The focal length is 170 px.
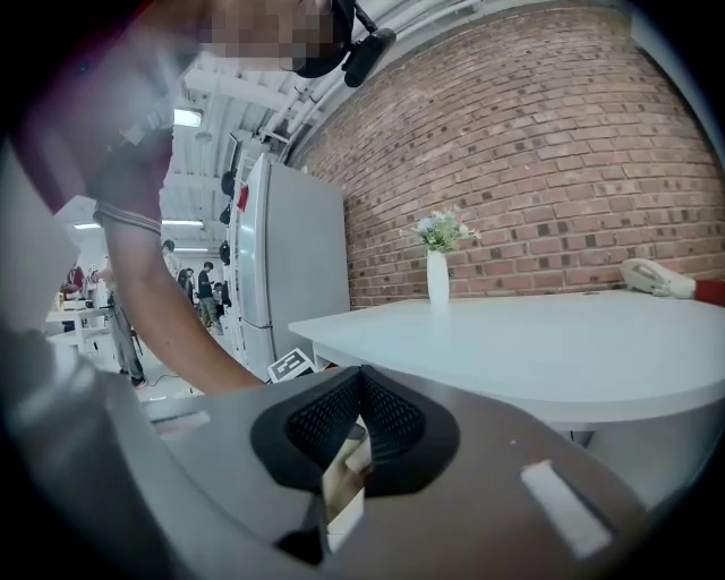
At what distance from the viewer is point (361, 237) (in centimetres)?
106.8

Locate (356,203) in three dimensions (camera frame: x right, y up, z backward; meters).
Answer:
(-0.045, 0.548, -1.089)

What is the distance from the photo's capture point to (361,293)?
1.091 meters

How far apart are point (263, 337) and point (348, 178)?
1157 millimetres

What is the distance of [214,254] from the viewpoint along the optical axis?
15.424 feet

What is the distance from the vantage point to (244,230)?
2.747 ft

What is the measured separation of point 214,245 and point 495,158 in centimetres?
699.2

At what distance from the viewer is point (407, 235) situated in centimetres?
84.4

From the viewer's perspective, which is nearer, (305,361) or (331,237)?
(305,361)

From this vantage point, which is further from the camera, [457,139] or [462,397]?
[457,139]

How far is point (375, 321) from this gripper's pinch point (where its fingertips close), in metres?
0.344

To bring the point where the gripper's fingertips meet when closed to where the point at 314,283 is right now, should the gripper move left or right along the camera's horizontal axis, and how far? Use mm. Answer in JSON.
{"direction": "left", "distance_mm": 250}

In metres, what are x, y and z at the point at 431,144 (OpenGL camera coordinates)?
(0.345, 0.712, -0.694)

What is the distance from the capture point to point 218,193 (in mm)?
2688

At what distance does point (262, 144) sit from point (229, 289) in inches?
68.21

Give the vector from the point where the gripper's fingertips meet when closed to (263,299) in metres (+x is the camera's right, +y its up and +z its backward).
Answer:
(-0.428, -0.012, -0.583)

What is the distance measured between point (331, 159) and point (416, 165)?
0.886 meters

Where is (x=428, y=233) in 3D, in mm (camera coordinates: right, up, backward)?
(218, 169, -537)

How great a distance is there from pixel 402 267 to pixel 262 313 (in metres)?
0.704

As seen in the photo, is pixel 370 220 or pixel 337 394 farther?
pixel 370 220

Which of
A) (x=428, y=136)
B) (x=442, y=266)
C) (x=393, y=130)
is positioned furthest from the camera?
(x=393, y=130)

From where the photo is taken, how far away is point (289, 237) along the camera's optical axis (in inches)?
31.12

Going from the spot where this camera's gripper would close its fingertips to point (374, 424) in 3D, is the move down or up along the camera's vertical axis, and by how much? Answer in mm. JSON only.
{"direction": "down", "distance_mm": 30}

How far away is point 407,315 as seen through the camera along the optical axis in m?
0.490

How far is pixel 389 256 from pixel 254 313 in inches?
29.15

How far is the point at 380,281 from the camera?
98.3cm

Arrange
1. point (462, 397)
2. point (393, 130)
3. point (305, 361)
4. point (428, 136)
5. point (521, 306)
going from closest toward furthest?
point (462, 397) < point (305, 361) < point (521, 306) < point (428, 136) < point (393, 130)
